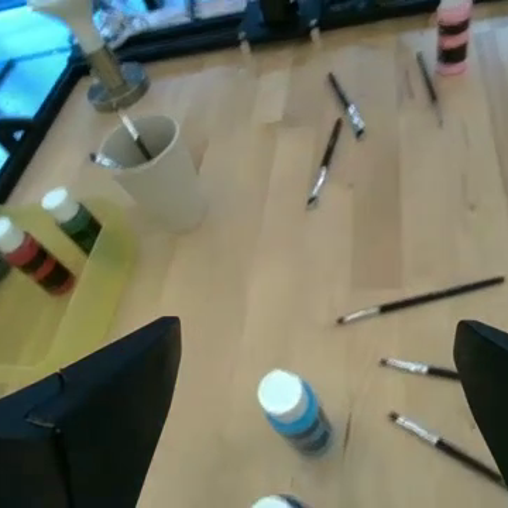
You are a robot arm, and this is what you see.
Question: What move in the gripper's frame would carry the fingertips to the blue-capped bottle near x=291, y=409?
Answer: 0.1 cm left, 11.5 cm down and 11.9 cm forward

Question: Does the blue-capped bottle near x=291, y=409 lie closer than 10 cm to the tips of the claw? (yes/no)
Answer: no

